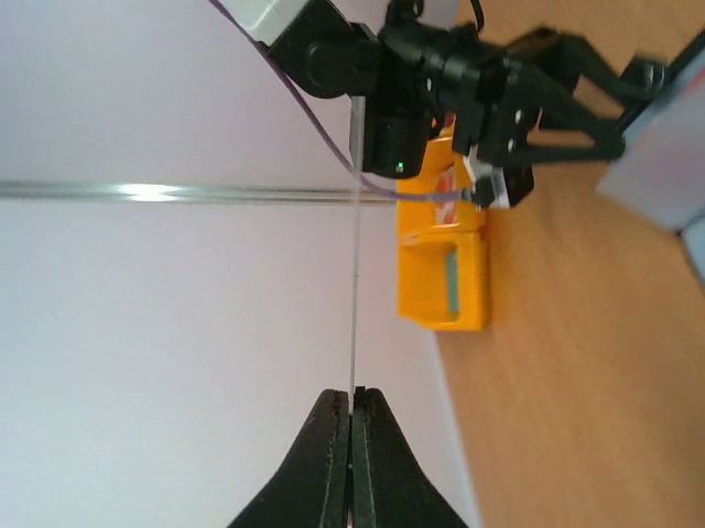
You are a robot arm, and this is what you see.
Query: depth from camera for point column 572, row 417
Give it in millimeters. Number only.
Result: 391
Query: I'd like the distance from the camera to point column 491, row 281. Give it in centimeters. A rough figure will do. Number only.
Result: 54
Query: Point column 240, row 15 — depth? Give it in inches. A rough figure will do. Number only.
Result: 11
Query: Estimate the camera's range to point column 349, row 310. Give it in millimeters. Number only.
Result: 797
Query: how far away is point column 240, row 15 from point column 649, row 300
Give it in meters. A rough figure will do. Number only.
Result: 0.35
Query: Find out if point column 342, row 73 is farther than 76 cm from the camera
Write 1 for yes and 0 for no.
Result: 0
